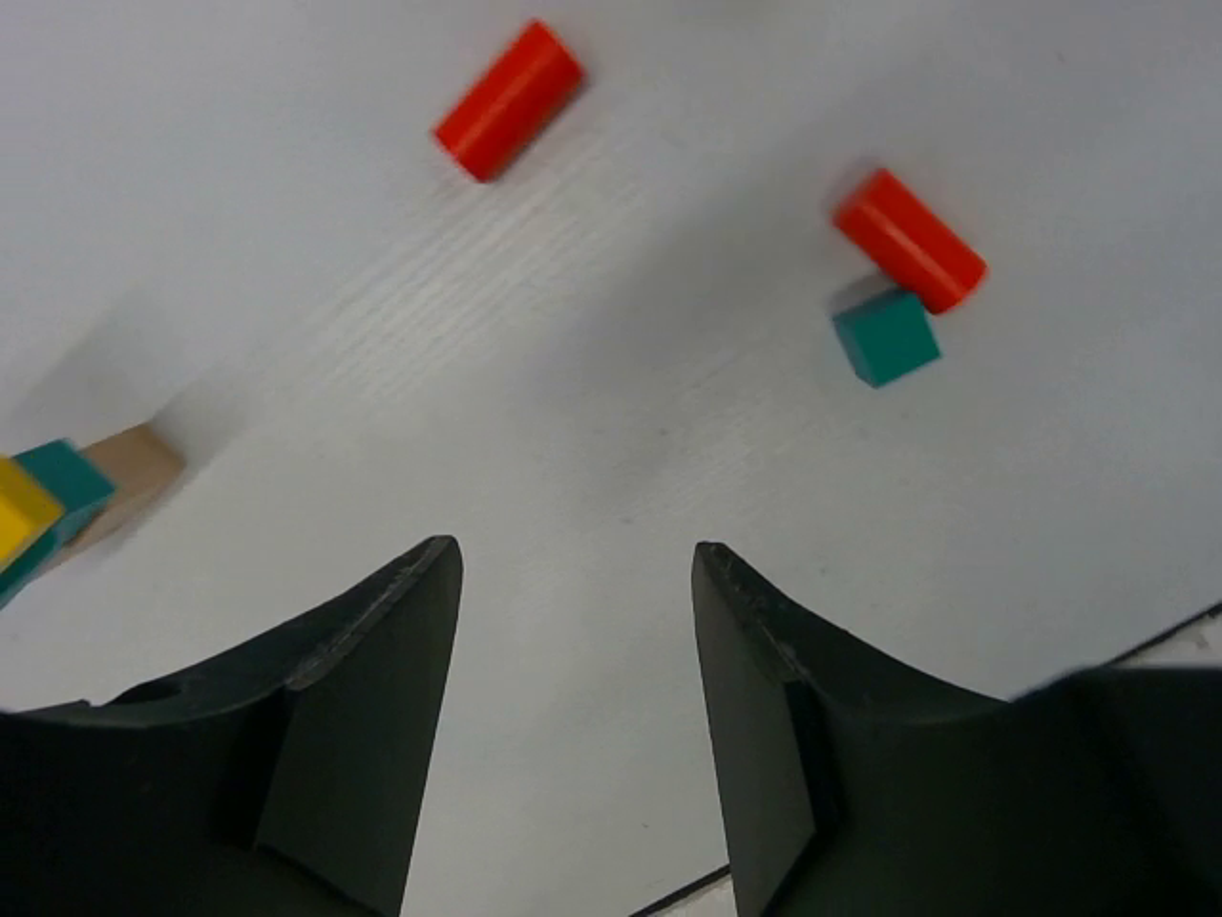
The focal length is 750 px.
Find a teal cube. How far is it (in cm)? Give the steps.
Position in the image: (884, 333)
Edges: (848, 357), (926, 317)
Size in pixels = √((926 - 848)² + (357 - 317)²) = 88 px
Real size ≈ 2.8 cm
Distance from the camera = focal length · real size / size in pixels = 750 · 2.8 / 88 = 23.9 cm
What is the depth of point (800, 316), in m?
0.272
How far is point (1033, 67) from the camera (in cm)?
24.3
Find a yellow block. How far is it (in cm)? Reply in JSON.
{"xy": [31, 511], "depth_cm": 22.1}
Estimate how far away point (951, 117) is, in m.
0.249
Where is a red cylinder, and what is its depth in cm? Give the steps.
Position in the image: (537, 75)
Edges: (458, 162), (563, 46)
Size in pixels = √((563 - 458)² + (162 - 46)²) = 156 px
Real size ≈ 4.8 cm
Distance from the camera = focal length · real size / size in pixels = 750 · 4.8 / 156 = 23.1 cm
